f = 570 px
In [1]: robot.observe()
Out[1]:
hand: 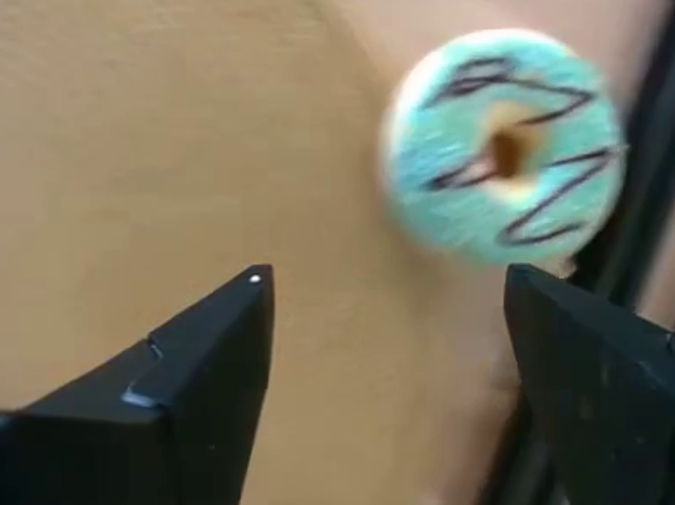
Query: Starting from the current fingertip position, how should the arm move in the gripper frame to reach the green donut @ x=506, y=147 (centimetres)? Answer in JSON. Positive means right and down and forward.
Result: {"right_cm": 4.7, "down_cm": -0.1, "forward_cm": 10.7}
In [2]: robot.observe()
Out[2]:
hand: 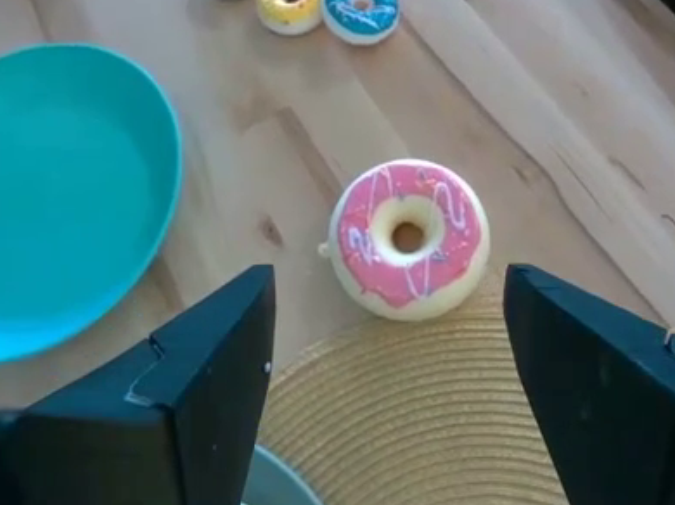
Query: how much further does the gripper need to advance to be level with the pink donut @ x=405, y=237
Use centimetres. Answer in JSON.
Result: {"answer_cm": 17.5}
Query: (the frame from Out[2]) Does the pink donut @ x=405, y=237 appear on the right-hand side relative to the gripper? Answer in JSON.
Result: {"answer": true}
